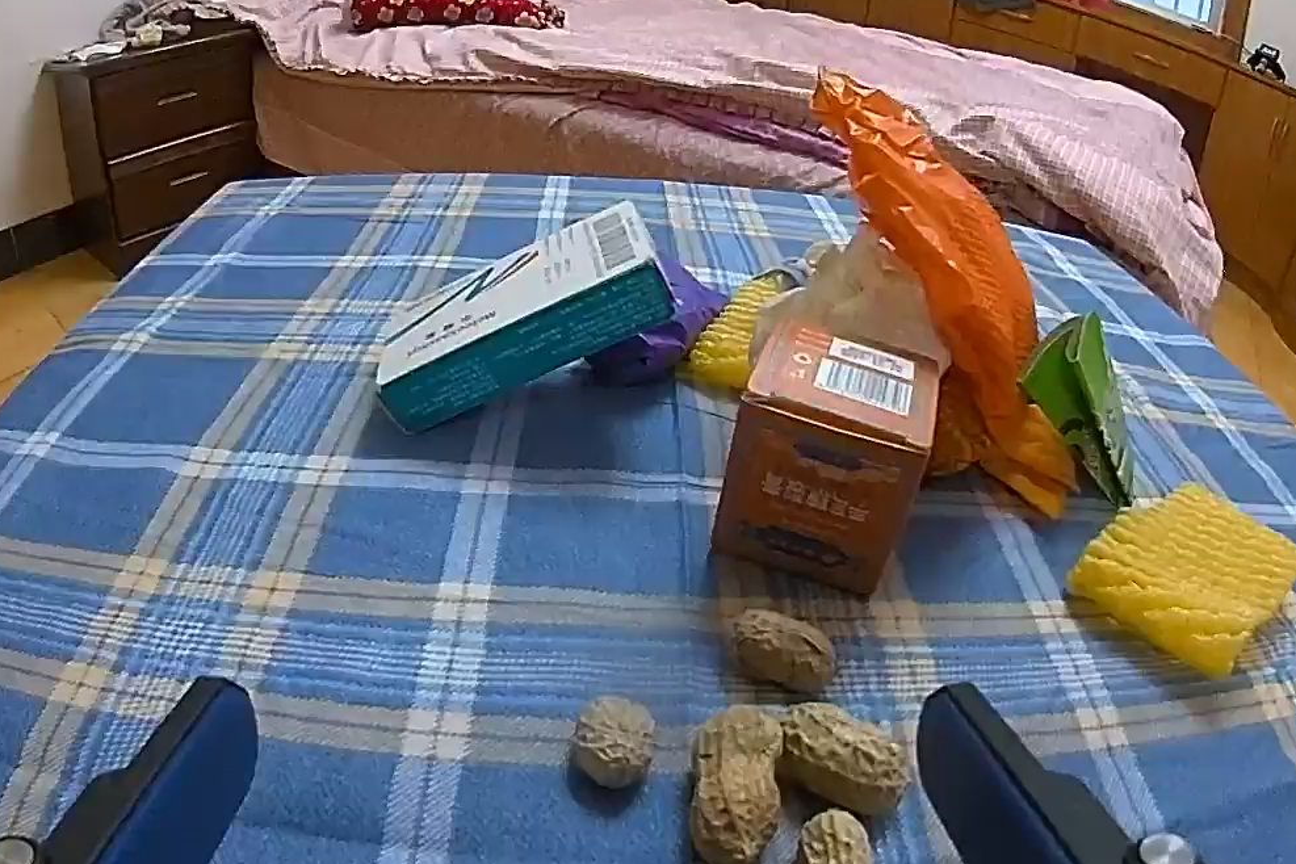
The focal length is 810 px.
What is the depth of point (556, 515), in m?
0.21
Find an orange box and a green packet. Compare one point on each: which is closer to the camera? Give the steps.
Orange box: pixel (838, 420), depth ≈ 16.9 cm
Green packet: pixel (1072, 385), depth ≈ 21.3 cm
Comparison: 16.9 < 21.3
Closer: orange box
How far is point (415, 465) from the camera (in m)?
0.23
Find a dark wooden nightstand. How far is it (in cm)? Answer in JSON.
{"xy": [159, 130], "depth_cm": 148.4}
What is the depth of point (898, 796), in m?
0.14
